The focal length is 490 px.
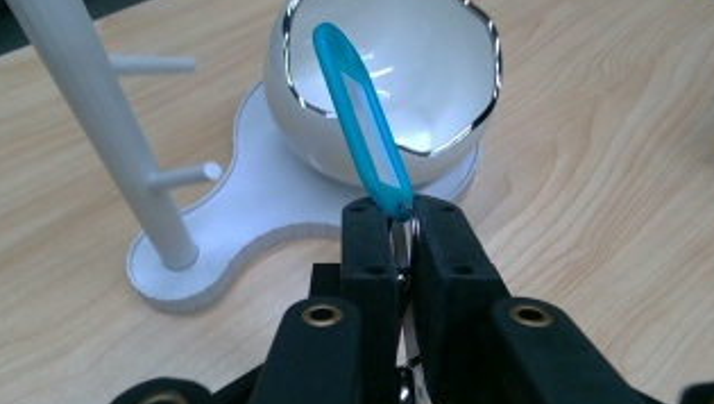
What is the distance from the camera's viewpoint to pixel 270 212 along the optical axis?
29.4cm

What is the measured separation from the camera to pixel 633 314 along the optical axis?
28.0 cm

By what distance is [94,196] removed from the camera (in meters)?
0.312

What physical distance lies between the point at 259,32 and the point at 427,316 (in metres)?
0.379

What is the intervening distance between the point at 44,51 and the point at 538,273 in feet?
0.869

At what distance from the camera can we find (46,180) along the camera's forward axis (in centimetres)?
31.8

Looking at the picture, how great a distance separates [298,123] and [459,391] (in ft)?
0.622

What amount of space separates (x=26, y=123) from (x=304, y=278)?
238 millimetres

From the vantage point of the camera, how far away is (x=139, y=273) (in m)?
0.267

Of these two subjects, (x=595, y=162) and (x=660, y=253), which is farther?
(x=595, y=162)

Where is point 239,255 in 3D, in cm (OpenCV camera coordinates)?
(-6.7, 3.1, 28.0)

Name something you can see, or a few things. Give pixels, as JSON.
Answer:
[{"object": "blue tag", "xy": [361, 123]}]

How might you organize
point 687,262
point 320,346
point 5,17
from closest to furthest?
point 320,346, point 687,262, point 5,17

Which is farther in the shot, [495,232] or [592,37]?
[592,37]

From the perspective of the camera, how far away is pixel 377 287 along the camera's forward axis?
79mm

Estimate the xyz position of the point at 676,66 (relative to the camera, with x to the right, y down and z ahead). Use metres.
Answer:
(0.265, -0.112, 0.411)

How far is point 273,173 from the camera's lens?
312 millimetres

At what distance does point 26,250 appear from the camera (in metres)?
0.287
